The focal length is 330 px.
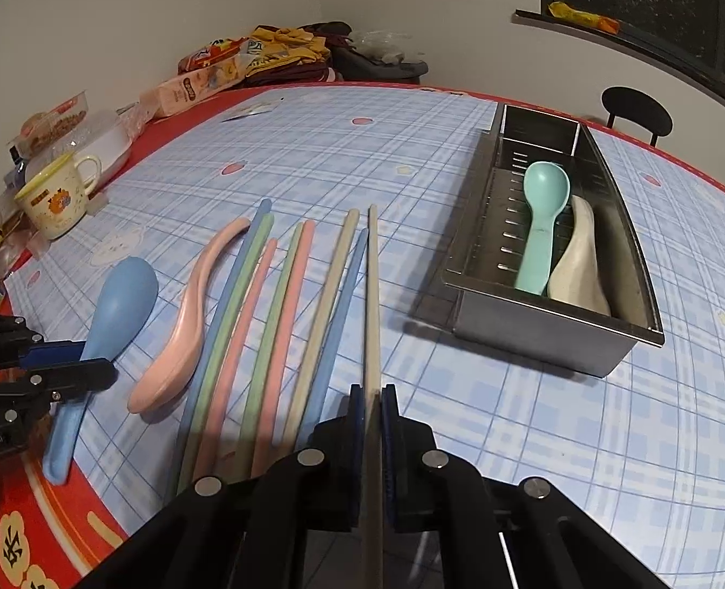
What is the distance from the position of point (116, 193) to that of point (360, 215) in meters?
0.35

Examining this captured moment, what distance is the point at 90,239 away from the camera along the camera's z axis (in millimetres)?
262

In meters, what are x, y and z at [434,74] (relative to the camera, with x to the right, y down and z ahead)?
(0.264, -0.838, 1.039)

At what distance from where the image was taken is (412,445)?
0.285 ft

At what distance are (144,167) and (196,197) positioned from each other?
204 millimetres

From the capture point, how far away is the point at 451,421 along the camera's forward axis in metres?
0.12

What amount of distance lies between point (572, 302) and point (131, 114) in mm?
756

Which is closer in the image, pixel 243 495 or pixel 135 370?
pixel 243 495

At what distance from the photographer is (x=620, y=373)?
0.12m

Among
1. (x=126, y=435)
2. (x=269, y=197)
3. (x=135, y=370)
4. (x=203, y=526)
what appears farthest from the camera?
(x=269, y=197)

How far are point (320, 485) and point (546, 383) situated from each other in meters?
0.11

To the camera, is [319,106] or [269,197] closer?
[269,197]

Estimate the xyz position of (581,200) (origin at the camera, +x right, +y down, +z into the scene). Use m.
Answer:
(0.155, -0.069, 0.192)

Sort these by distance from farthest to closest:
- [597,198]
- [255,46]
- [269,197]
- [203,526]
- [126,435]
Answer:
1. [255,46]
2. [269,197]
3. [597,198]
4. [126,435]
5. [203,526]

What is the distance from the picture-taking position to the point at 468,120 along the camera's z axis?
35.0cm

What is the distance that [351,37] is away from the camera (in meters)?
0.89

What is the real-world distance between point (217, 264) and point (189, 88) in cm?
69.8

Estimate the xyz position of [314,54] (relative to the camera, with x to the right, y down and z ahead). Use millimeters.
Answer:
(-143, -703, 780)

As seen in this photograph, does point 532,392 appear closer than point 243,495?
No

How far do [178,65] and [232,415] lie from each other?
933mm

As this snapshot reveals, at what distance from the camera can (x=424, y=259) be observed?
0.615 ft

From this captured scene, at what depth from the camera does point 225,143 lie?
36.7 cm

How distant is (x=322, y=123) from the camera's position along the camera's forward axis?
368mm
